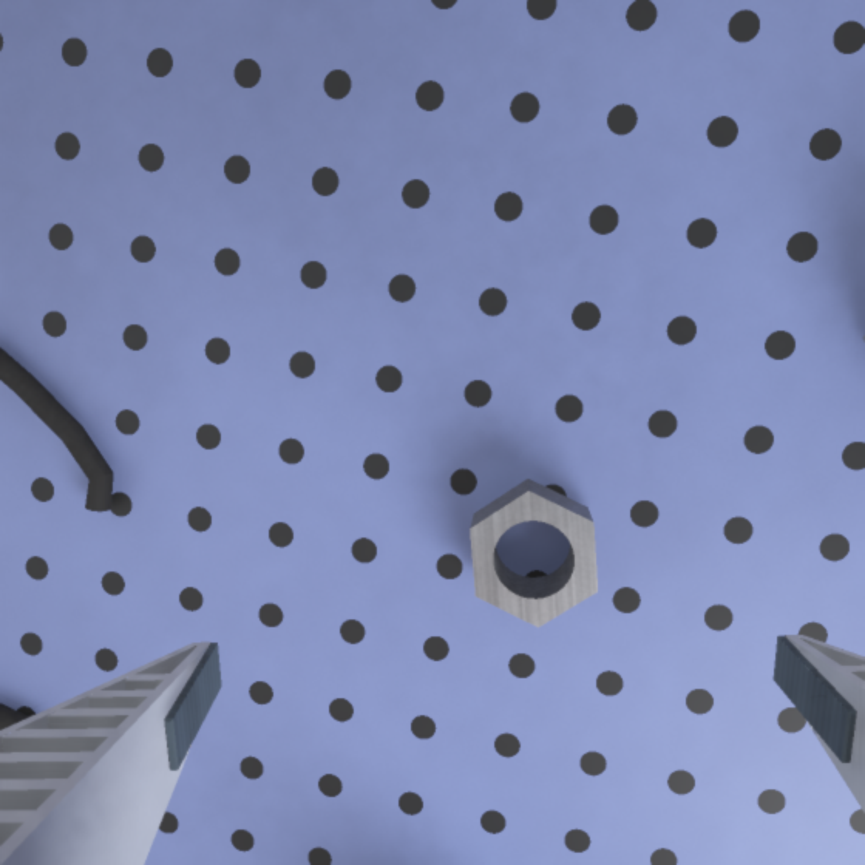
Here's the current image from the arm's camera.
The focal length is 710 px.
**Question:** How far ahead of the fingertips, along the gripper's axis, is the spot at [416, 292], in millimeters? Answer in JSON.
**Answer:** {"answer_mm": 52}

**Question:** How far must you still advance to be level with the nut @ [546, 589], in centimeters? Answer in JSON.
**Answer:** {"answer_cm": 3.4}

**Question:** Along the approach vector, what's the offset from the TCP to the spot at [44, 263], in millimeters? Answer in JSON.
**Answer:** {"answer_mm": 62}

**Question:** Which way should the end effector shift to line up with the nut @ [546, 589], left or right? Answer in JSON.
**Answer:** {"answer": "right"}

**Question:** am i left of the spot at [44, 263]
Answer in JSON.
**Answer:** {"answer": false}

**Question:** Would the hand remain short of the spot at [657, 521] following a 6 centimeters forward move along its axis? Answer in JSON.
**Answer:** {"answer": false}

